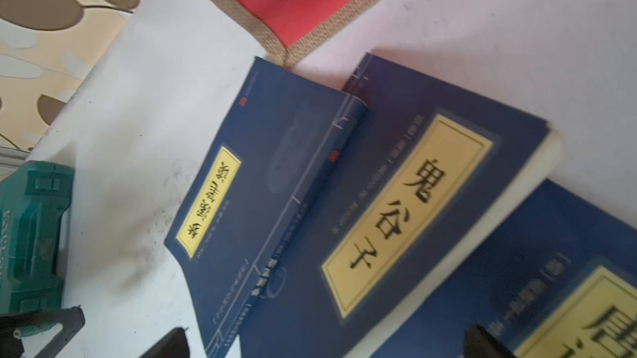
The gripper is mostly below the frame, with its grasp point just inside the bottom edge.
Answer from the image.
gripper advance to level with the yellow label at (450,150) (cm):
5
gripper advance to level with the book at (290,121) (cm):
14
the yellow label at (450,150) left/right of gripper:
right
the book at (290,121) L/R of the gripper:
left
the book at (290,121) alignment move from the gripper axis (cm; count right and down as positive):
[-2, -4]
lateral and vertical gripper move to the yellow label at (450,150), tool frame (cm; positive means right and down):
[5, -5]
